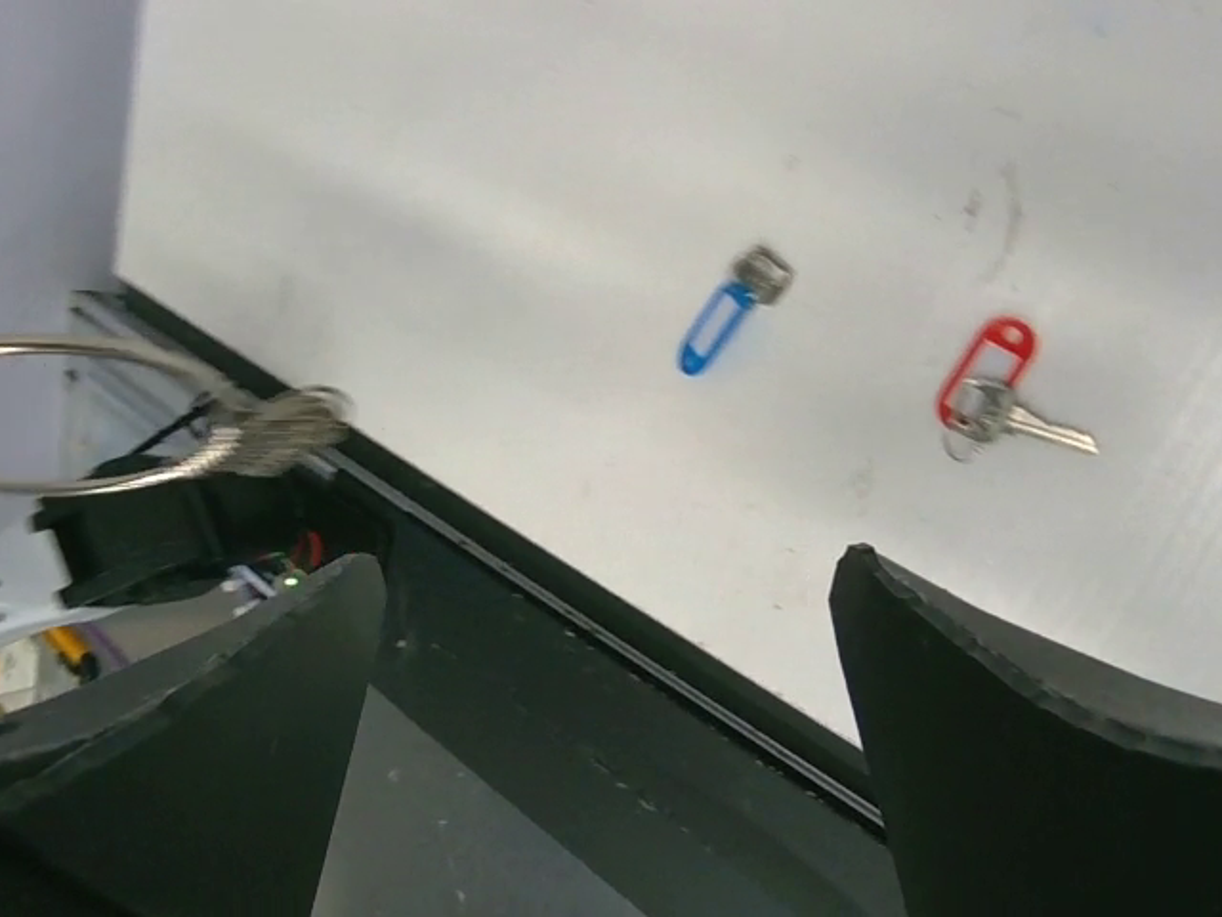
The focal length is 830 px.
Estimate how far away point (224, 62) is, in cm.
54.7
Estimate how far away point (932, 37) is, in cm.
31.9
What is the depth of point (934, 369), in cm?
33.7
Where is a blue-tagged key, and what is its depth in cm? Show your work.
Location: (760, 272)
Edge pixels: (678, 357), (778, 257)
Size in the image = √((778 - 678)² + (357 - 257)²) = 141 px
Actual size ≈ 6.4 cm
Depth = focal length × actual size / size in the image = 830 × 6.4 / 141 = 37.7 cm
